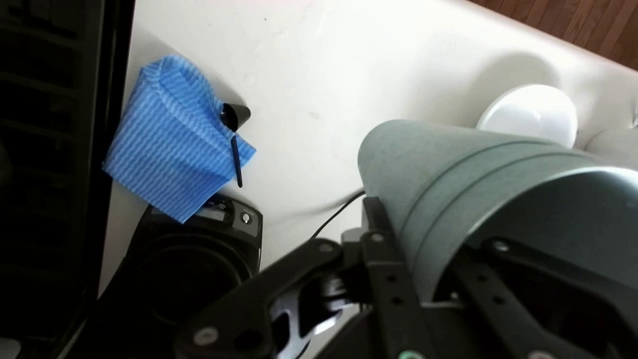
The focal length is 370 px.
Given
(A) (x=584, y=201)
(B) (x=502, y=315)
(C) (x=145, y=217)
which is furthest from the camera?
(C) (x=145, y=217)

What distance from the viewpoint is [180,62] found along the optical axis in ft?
1.38

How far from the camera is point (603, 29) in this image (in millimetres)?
1458

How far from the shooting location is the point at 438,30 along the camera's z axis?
1.455ft

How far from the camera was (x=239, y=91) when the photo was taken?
0.44 meters

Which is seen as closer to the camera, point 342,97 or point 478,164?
point 478,164

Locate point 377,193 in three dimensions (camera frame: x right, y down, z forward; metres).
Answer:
(0.027, 0.005, 0.174)

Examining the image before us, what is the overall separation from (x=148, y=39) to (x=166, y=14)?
0.116 feet

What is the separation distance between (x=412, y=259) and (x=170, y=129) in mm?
393

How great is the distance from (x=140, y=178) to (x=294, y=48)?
0.25 meters

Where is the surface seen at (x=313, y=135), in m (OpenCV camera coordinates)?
(-0.010, -0.060, 0.476)

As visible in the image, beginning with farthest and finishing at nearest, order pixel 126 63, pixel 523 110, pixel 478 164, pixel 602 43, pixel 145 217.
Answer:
pixel 602 43
pixel 523 110
pixel 145 217
pixel 126 63
pixel 478 164

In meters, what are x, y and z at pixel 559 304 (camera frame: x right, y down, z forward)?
(0.067, 0.034, 0.102)

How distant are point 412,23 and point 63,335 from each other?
576 mm

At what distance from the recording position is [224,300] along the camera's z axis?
0.10 m

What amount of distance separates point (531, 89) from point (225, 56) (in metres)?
0.38

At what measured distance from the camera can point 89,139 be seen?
41.4cm

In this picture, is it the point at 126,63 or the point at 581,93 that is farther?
the point at 581,93

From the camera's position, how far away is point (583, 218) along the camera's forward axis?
149 millimetres

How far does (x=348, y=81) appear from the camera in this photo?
454mm

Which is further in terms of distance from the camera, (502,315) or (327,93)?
(327,93)

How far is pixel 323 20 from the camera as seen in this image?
42.3cm

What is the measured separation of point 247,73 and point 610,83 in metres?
0.48
